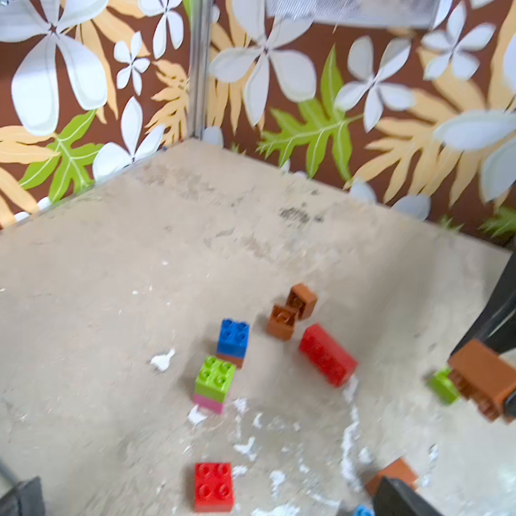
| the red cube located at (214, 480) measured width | 3 cm |
